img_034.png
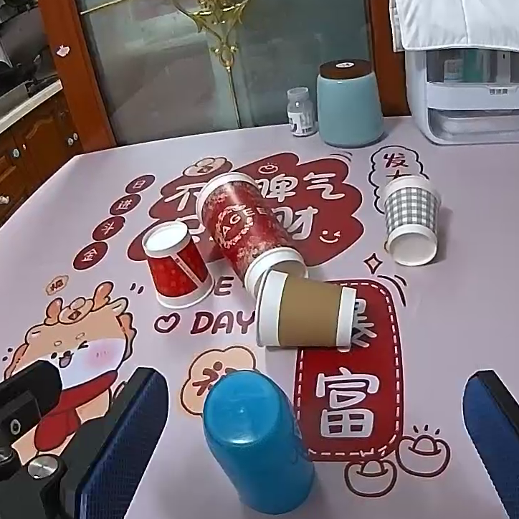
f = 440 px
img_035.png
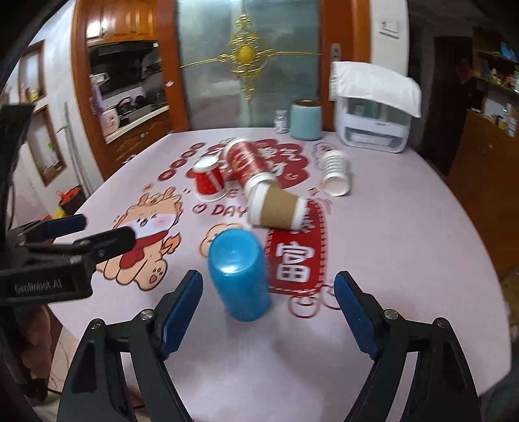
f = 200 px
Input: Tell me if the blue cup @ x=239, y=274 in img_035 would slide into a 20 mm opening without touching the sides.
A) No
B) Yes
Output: A) No
